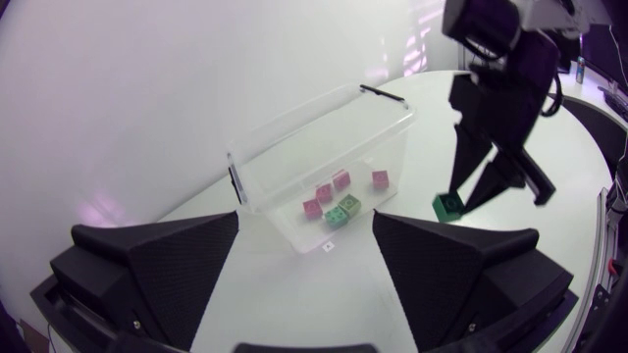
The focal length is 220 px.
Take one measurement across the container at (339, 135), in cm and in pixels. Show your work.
True size ~ 23.5 cm
Edge pixels: (301, 105), (359, 218)
Size in pixels = sqrt((359 - 301)**2 + (218 - 105)**2) = 127 px
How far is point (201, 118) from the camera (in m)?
0.527
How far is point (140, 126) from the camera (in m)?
0.439
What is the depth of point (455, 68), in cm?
117.9
